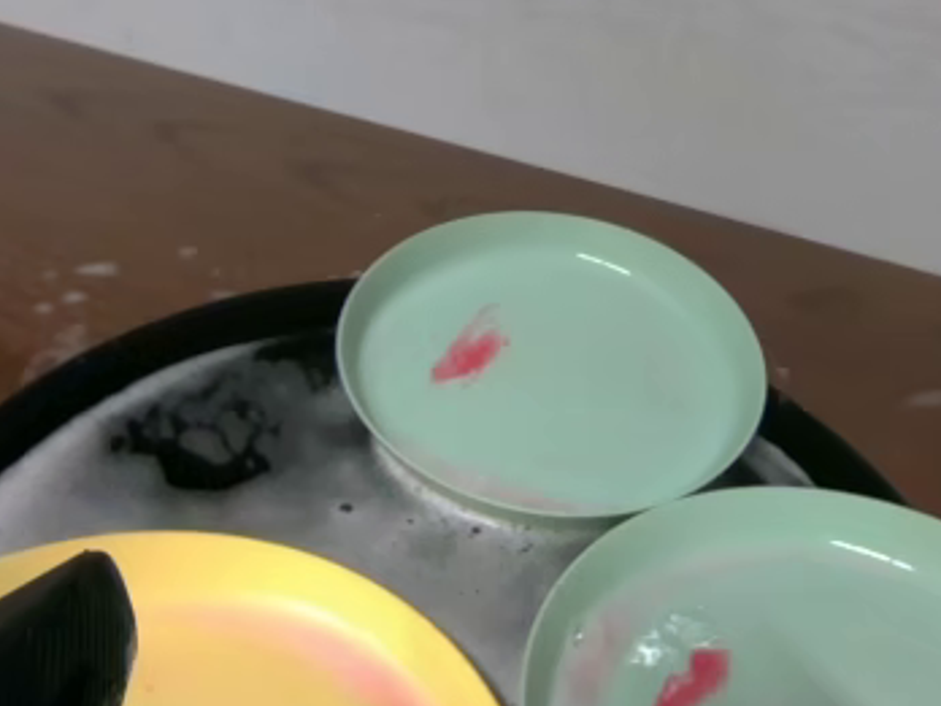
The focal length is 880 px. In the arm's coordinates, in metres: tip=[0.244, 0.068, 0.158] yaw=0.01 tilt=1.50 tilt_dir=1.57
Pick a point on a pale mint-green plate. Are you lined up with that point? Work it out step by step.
Pale mint-green plate: at (552, 369)
Spot straight below the gripper: below the picture
Offset right in the picture: about 0.030 m
Offset up in the picture: about 0.273 m
Picture right, in the arm's axes = (cos(yaw), sin(yaw)) = (cos(0.01), sin(0.01)) = (1.000, 0.010)
Picture up, in the arm's axes = (-sin(yaw), cos(yaw)) = (-0.010, 1.000)
Move = offset right * picture right + offset up * picture up = 0.030 * (1.000, 0.010) + 0.273 * (-0.010, 1.000) = (0.027, 0.273) m
Target = tip + move = (0.244, 0.068) + (0.027, 0.273) = (0.271, 0.341) m
Length of the move = sqrt(0.027^2 + 0.273^2) = 0.274 m
Lined up (within 0.02 m)? 0.274 >= 0.02, so no
